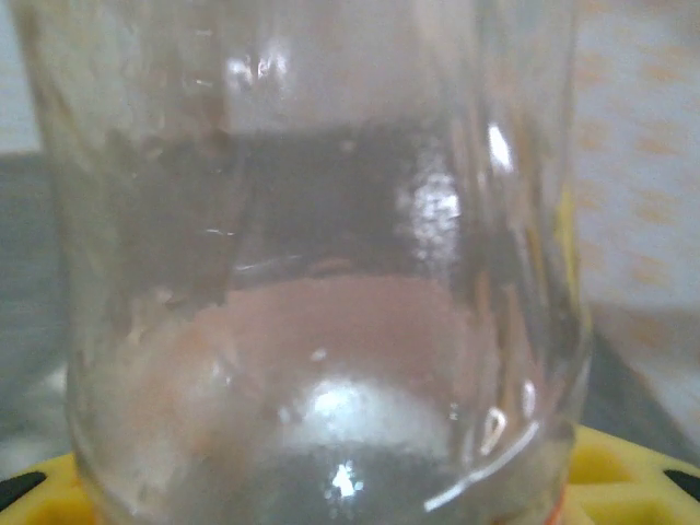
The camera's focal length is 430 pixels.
Pixel (677, 69) and pixel (609, 190): which one is nearer to the camera?
pixel (677, 69)
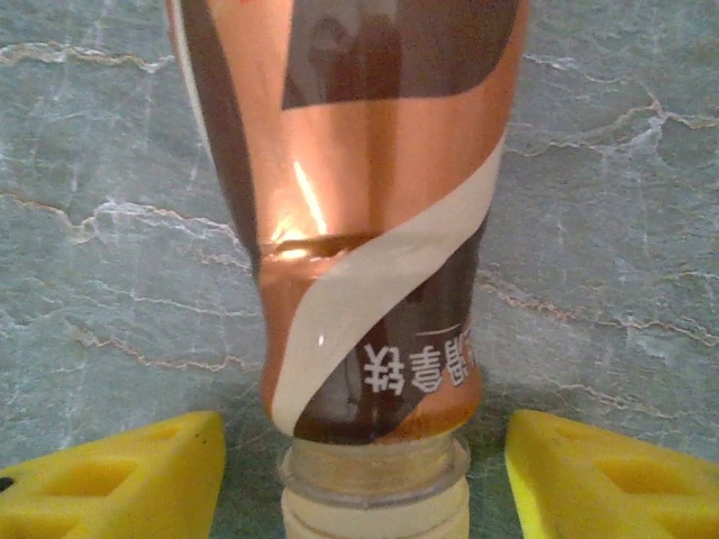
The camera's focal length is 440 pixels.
Pixel (694, 52) and pixel (238, 167): which one is nearer to the camera?
pixel (238, 167)
